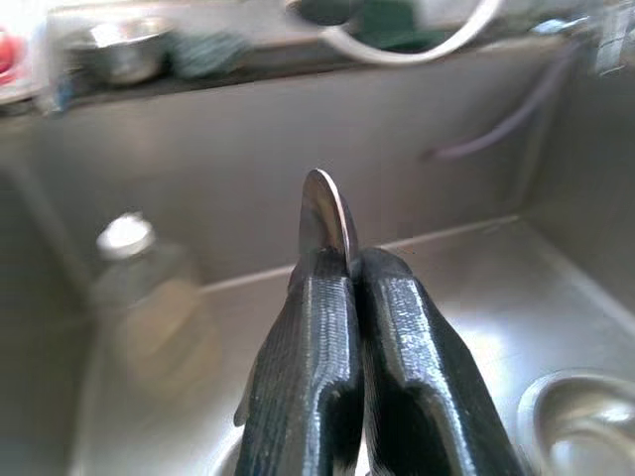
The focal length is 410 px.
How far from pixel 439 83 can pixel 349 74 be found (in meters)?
0.098

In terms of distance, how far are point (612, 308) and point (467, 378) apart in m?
0.448

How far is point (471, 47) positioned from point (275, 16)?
18.6 cm

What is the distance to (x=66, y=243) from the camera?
34.7 centimetres

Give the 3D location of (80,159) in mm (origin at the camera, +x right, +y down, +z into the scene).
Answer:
(-191, -67, 315)

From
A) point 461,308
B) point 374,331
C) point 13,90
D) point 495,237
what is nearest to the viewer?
point 374,331

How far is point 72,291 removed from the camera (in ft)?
1.150

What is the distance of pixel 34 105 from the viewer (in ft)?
0.957

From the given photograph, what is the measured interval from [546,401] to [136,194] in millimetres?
376

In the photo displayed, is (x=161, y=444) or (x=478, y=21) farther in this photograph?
(x=478, y=21)

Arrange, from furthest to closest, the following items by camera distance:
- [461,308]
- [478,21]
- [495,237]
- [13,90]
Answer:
1. [495,237]
2. [461,308]
3. [478,21]
4. [13,90]

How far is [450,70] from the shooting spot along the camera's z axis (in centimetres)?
37.6

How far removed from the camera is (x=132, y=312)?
0.305m

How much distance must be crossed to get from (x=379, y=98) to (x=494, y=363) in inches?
10.73

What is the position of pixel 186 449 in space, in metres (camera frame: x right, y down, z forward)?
(-0.107, 0.167, 0.318)

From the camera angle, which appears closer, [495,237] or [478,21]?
[478,21]

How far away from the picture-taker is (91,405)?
337 mm

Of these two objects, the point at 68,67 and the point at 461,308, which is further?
the point at 461,308

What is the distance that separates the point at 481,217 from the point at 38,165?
1.564ft

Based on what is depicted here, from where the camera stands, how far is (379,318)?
0.067 meters

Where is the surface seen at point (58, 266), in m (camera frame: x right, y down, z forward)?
(-0.223, 0.021, 0.336)

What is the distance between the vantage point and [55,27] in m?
0.298

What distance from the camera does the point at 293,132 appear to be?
0.355m
